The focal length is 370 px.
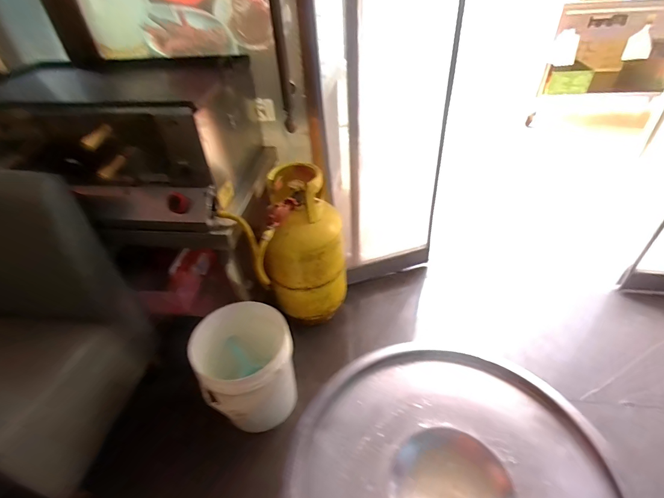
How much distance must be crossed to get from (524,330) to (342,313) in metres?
0.93

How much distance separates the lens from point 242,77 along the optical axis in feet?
4.46

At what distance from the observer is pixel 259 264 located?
46.14 inches

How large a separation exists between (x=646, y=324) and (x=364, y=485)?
1.60 metres

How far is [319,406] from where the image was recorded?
72.8 cm

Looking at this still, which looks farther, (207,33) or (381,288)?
(381,288)

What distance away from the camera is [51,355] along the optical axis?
1.23 m

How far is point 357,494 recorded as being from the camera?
2.091 feet

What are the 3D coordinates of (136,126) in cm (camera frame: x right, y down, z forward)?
(-52.7, -32.9, 100.0)

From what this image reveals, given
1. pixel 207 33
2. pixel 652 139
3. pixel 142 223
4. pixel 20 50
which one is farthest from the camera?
pixel 652 139

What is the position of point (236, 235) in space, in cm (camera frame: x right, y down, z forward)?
(-30.0, -4.0, 115.2)

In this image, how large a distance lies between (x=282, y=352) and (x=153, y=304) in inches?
20.38

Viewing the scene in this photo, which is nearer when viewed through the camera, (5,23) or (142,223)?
(142,223)

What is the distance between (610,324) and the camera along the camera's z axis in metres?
1.64

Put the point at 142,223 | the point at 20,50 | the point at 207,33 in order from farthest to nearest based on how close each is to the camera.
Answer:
1. the point at 20,50
2. the point at 207,33
3. the point at 142,223

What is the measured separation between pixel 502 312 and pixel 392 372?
4.338 feet

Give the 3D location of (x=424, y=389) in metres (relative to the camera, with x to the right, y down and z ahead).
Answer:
(0.195, 0.298, 0.765)

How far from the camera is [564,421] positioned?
683mm

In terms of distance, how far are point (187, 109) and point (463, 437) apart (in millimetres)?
1051

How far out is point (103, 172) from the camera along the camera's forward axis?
101.4cm

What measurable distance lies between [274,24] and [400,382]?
45.70 inches

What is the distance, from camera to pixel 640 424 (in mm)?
1191

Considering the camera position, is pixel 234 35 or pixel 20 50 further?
pixel 20 50
